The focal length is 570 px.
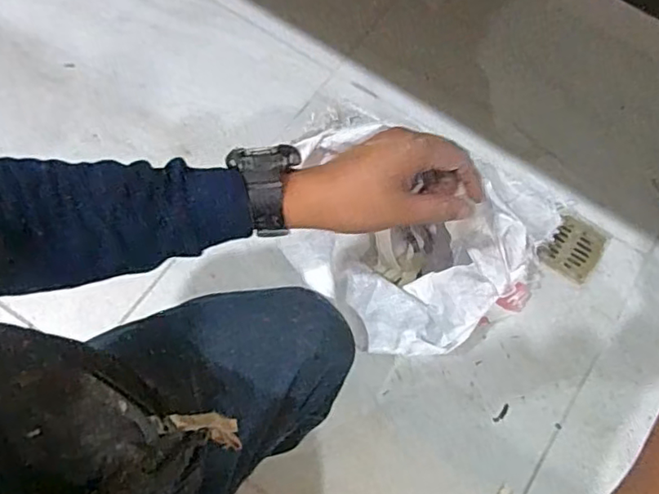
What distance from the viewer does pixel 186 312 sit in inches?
22.86

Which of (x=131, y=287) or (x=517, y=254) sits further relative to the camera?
(x=131, y=287)

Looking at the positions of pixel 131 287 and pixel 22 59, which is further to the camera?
pixel 22 59

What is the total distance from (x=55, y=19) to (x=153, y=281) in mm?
523

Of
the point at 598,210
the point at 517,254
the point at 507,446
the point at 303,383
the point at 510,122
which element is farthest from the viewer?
the point at 510,122

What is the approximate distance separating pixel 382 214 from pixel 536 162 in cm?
59.1

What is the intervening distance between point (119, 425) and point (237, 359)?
187 millimetres

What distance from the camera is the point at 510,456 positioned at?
752 mm

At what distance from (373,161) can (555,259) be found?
54.1 cm

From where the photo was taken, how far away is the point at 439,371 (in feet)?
2.65

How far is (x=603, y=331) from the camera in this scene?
80.7 cm

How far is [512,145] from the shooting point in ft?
3.10

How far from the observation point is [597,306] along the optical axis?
82.3cm

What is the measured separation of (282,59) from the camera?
102.1 centimetres

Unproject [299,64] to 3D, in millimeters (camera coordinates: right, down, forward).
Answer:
(-50, -314, 1017)

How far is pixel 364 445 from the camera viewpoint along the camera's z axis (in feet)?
2.58

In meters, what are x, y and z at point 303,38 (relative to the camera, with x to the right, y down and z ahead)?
(-0.044, -0.370, 1.047)

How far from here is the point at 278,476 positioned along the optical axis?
77.9cm

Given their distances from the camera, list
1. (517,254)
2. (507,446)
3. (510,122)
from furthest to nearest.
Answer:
(510,122), (507,446), (517,254)

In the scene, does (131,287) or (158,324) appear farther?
(131,287)

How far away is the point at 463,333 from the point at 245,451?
0.889 feet

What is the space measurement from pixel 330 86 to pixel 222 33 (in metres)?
0.21

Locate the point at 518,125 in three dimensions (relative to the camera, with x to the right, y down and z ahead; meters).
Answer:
(0.324, -0.209, 0.962)
